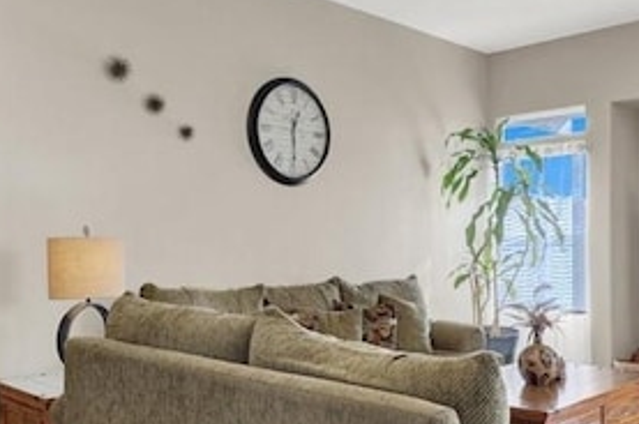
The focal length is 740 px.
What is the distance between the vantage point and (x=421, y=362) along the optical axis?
1.83 metres

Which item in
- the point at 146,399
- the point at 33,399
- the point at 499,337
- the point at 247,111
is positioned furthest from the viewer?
the point at 499,337

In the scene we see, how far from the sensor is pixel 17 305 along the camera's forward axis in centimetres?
374

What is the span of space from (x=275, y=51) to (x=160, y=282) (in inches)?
69.7

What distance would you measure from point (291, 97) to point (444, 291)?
226 cm

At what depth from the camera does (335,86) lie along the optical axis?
542 cm

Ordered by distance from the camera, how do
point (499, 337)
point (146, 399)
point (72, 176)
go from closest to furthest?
point (146, 399)
point (72, 176)
point (499, 337)

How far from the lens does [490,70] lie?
681 centimetres

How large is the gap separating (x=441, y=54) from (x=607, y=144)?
157 cm

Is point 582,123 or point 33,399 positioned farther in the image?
point 582,123

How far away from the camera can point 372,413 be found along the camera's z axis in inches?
66.2

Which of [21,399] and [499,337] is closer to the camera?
[21,399]

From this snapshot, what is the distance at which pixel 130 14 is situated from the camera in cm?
426

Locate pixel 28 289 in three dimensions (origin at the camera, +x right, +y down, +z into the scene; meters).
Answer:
(-1.47, 0.40, 3.78)

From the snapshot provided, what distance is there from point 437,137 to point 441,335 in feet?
6.32

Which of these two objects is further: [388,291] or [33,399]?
[388,291]

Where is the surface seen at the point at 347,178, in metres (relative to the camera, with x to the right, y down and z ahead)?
(0.21, -0.24, 5.47)

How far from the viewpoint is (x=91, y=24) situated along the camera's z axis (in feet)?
13.4

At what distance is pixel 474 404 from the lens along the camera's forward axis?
5.59 ft

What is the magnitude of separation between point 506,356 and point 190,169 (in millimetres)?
2969

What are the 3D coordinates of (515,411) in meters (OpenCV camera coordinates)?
(0.85, 0.86, 3.14)

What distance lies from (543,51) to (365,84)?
180 centimetres

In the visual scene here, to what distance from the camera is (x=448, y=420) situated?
5.23 ft
